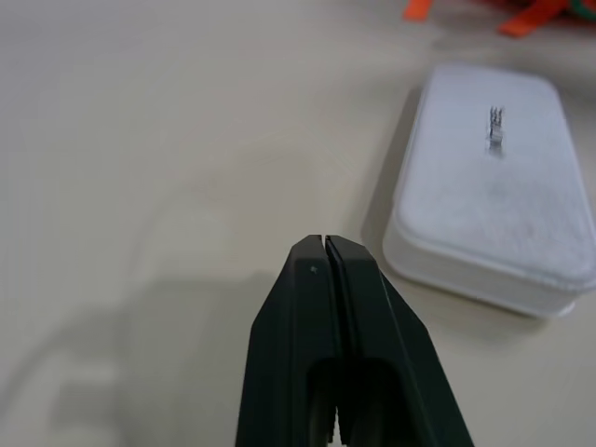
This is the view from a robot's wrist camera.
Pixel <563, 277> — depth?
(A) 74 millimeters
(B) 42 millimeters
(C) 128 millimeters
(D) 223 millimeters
C
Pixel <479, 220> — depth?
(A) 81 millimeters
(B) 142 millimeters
B
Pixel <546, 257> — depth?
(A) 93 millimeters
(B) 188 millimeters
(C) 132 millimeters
C
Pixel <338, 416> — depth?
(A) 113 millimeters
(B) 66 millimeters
B
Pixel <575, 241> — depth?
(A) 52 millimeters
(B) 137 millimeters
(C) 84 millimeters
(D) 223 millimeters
B
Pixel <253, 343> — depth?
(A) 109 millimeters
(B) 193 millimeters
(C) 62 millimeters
C
